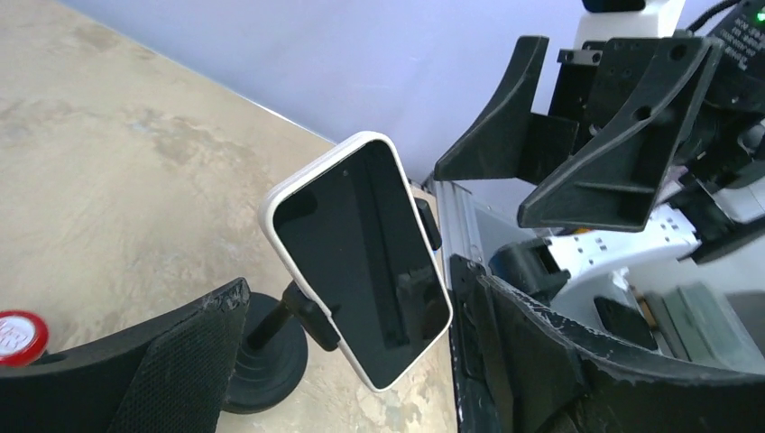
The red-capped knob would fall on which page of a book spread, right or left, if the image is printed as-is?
left
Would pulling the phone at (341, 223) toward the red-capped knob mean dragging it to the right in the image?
no
